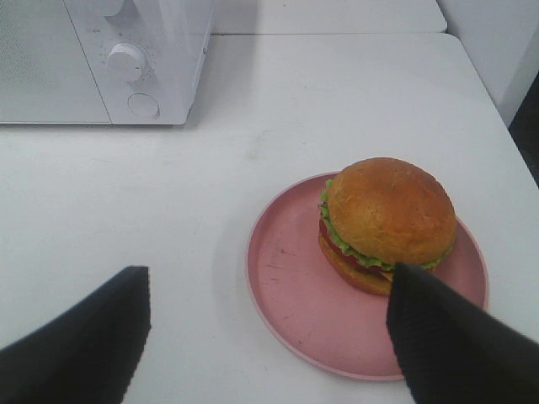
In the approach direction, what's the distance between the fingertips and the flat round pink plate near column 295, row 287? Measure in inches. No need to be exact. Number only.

9

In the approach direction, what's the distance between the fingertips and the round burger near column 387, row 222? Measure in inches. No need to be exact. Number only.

8

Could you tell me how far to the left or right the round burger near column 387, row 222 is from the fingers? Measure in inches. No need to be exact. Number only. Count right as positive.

4

